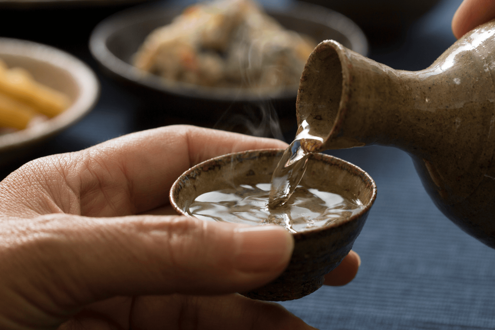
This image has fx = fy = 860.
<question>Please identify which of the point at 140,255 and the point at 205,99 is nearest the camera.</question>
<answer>Looks like the point at 140,255.</answer>
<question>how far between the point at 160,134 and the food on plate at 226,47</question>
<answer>About 132 mm, straight-line.</answer>
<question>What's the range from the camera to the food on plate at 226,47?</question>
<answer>Depth: 438 mm.</answer>
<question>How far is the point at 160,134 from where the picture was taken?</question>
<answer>Its depth is about 316 mm.</answer>
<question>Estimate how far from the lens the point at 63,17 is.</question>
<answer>About 490 mm.</answer>
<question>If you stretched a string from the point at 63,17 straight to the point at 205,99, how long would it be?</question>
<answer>I get 145 mm.</answer>
